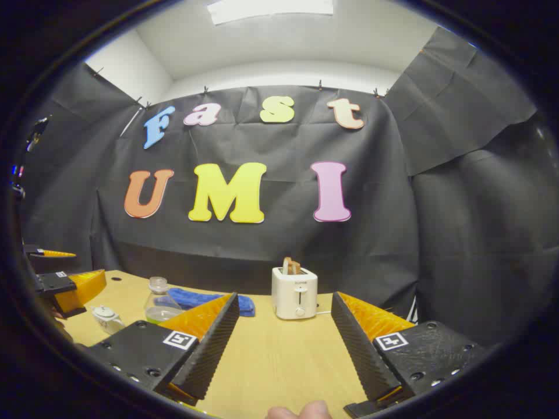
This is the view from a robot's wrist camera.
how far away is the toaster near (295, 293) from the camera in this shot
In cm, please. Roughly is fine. 50 centimetres
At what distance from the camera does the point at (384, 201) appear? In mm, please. 758 millimetres
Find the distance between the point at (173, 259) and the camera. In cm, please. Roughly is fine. 76 centimetres
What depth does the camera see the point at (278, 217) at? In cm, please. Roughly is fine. 81 centimetres
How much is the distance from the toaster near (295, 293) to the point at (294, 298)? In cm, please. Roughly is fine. 2 centimetres
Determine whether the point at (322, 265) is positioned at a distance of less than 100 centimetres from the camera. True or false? true
